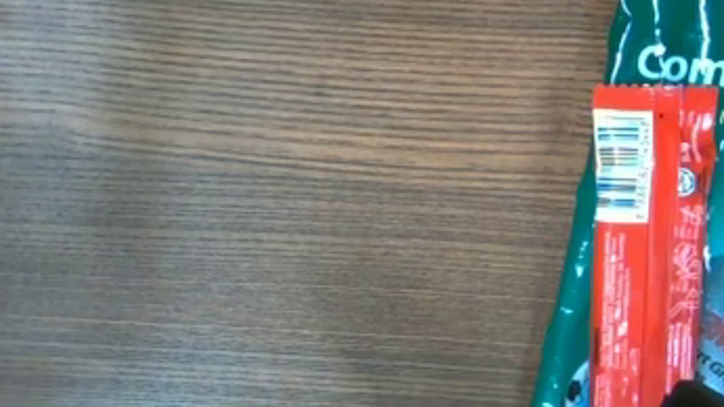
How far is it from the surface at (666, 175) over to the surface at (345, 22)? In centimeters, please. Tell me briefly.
The surface at (666, 175) and the surface at (345, 22) sit about 10.5 cm from each other.
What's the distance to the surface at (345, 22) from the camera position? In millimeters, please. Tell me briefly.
The surface at (345, 22) has a depth from the camera of 215 mm.
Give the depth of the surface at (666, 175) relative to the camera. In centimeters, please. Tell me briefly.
Seen from the camera, the surface at (666, 175) lies at a depth of 19.8 cm.
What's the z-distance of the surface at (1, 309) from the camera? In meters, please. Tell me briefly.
In this image, the depth of the surface at (1, 309) is roughly 0.225 m.
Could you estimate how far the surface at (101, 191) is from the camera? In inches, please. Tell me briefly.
The surface at (101, 191) is at a depth of 8.7 in.
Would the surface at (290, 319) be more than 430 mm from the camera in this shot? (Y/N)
N
